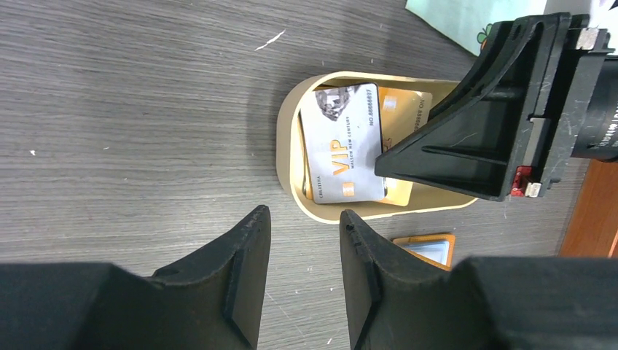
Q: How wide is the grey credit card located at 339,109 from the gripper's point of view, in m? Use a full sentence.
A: The grey credit card located at 339,109 is approximately 0.053m in width.
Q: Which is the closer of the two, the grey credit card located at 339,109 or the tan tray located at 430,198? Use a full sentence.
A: Looking at the grey credit card located at 339,109 and the tan tray located at 430,198, what sits nearer the lens is the grey credit card.
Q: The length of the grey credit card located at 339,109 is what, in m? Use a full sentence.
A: The object referred to as the grey credit card located at 339,109 is roughly 0.081m long.
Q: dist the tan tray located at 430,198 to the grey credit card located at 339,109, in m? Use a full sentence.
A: Taking depth into account, the tan tray located at 430,198 and the grey credit card located at 339,109 are 0.119m apart.
